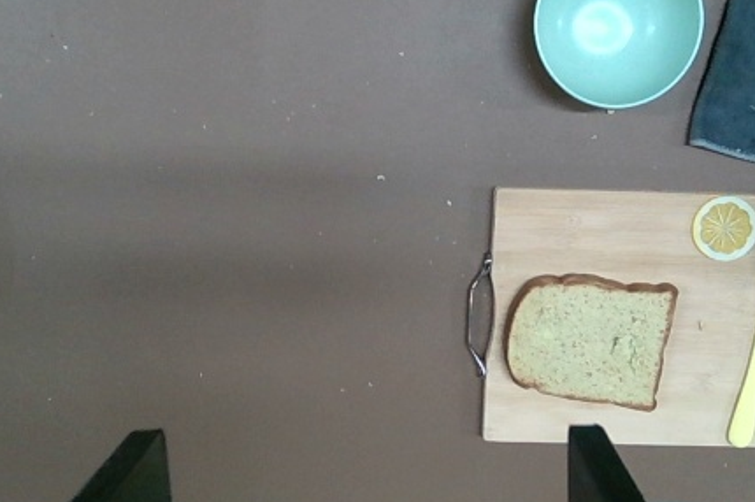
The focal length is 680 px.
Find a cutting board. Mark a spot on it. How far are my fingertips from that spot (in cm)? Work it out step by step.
Where the fingertips would meet: at (370, 437), depth ≈ 16.4 cm
Cutting board: at (627, 236), depth ≈ 59.4 cm
Ahead = object depth - fingertip depth = 59.4 - 16.4 = 43.0 cm
Right of the fingertips ≈ 19.7 cm
Down from the fingertips ≈ -2.0 cm
Straight-line distance = √(ahead² + right² + down²) = √(43.0² + 19.7² + (-2.0)²) = 47.3 cm
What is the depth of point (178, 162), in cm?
59.3
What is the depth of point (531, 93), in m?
0.59
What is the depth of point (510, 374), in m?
0.61
